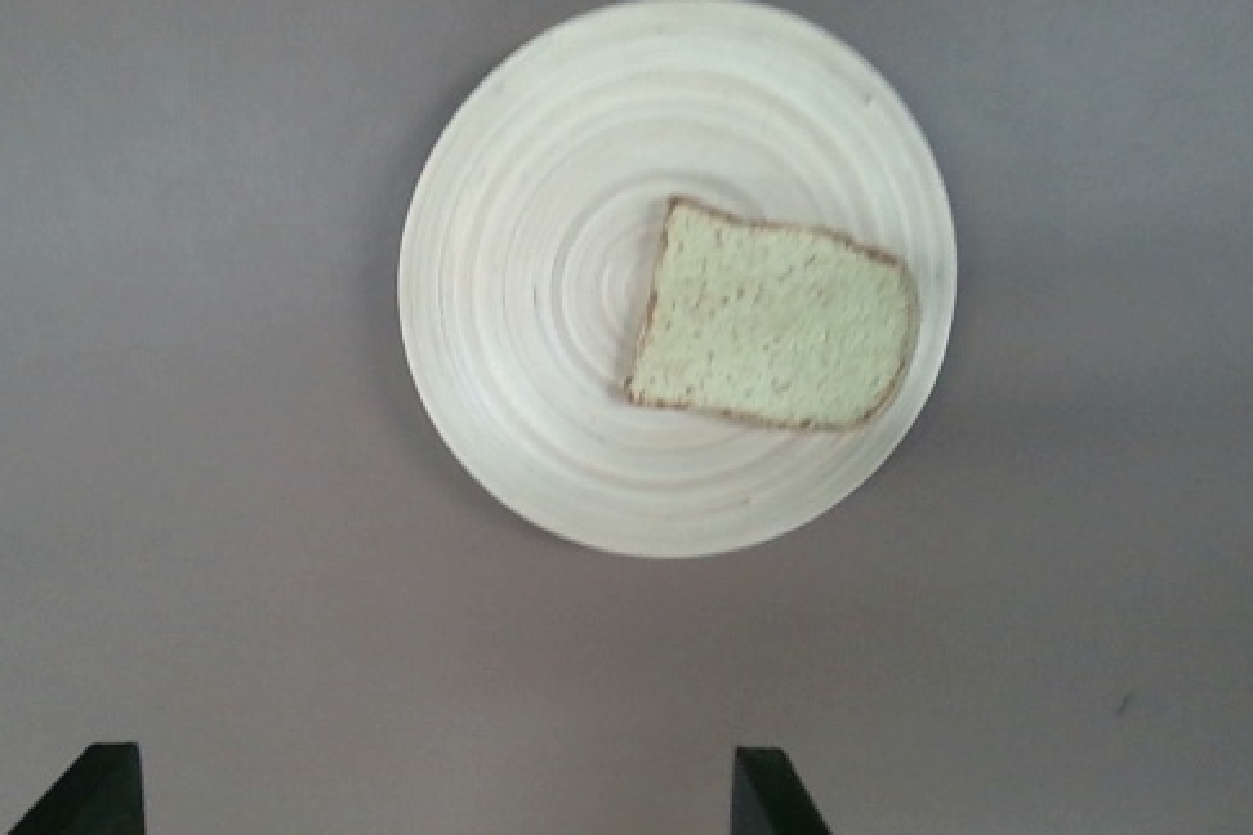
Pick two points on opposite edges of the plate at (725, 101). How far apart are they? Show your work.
True span ≈ 30.2 cm
Edge pixels: (400, 275), (955, 275)
Span in pixels = 955 - 400 = 555 px
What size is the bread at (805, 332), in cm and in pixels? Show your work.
True span ≈ 14.1 cm
Edge pixels: (651, 299), (908, 354)
Span in pixels = sqrt((908 - 651)^2 + (354 - 299)^2) = 263 px
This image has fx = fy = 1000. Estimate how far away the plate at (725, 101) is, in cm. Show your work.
Depth = focal length * true span / span in pixels = 1000 * 30.2 / 555 = 54.4 cm
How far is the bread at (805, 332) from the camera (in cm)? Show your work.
Depth = focal length * true span / span in pixels = 1000 * 14.1 / 263 = 53.6 cm
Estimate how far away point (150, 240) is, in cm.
58.6
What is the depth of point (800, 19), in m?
0.55
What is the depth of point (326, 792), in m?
0.65
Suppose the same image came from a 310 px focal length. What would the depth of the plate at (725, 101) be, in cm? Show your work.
Depth = focal length * true span / span in pixels = 310 * 30.2 / 555 = 16.9 cm
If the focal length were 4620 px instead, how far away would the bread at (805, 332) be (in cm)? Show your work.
Depth = focal length * true span / span in pixels = 4620 * 14.1 / 263 = 247.7 cm
